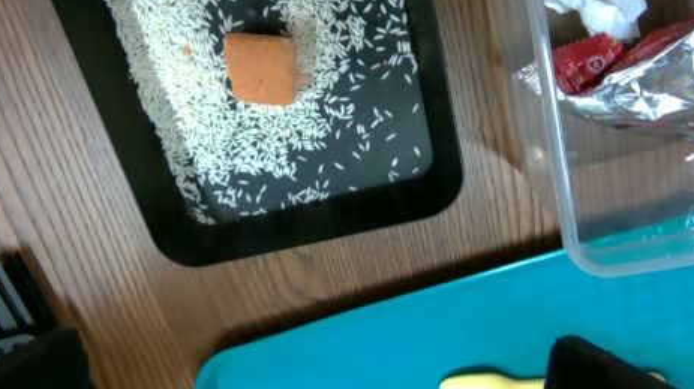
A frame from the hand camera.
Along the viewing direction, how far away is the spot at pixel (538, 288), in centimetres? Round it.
Maybe 35cm.
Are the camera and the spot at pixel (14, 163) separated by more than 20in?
No.
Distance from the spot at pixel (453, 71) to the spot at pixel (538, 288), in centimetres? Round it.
Close to 16cm.
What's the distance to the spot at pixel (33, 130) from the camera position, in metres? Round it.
The spot at pixel (33, 130) sits about 0.30m away.
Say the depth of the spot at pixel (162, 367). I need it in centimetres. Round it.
It's roughly 38cm from the lens.
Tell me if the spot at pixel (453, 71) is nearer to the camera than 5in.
No.
